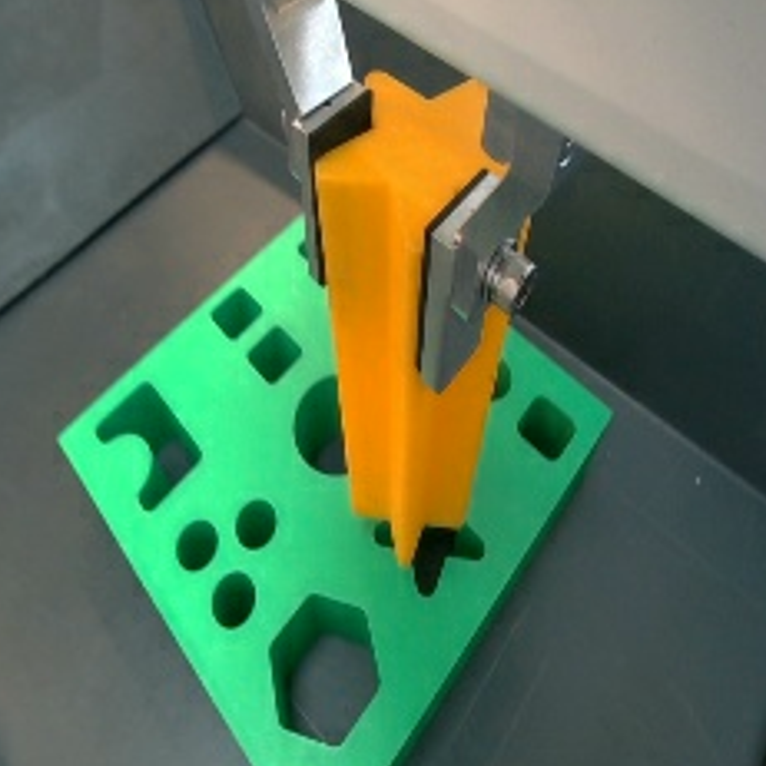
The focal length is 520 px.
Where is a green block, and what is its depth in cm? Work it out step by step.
Position in the image: (200, 459)
Endpoints: (106, 391), (481, 630)
Apparent span = √((481 - 106)² + (630 - 391)²) = 445 px
True span ≈ 24.0 cm
Distance = focal length × true span / apparent span = 520 × 24.0 / 445 = 28.0 cm
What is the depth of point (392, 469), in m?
0.196
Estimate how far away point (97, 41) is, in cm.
45.1
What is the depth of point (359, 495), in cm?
21.8
